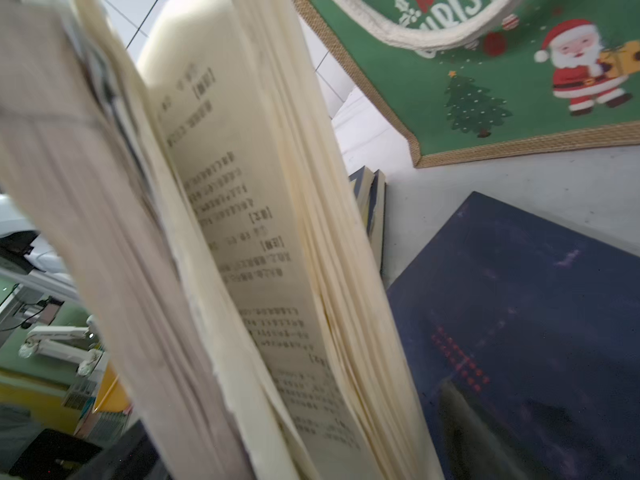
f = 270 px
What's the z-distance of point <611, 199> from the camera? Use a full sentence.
The depth of point <611, 199> is 6.8 in.
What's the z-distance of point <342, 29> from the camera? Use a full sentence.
The depth of point <342, 29> is 9.5 in.
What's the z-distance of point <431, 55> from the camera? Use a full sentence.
The depth of point <431, 55> is 8.7 in.
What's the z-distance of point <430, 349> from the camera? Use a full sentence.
The depth of point <430, 349> is 6.9 in.
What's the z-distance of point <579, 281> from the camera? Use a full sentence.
The depth of point <579, 281> is 5.5 in.
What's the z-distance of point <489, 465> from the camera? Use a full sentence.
The depth of point <489, 465> is 2.8 in.
